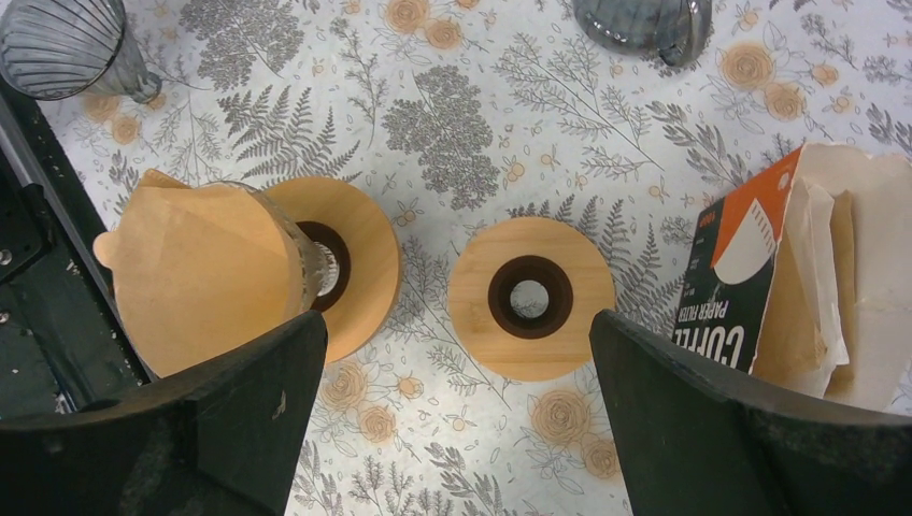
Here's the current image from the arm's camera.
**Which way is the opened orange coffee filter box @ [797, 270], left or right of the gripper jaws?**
To grasp the opened orange coffee filter box @ [797, 270], the jaws have to slide right.

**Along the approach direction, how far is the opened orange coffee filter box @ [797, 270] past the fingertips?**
In the pointing direction, the distance still to close between the jaws and the opened orange coffee filter box @ [797, 270] is 7.0 centimetres.

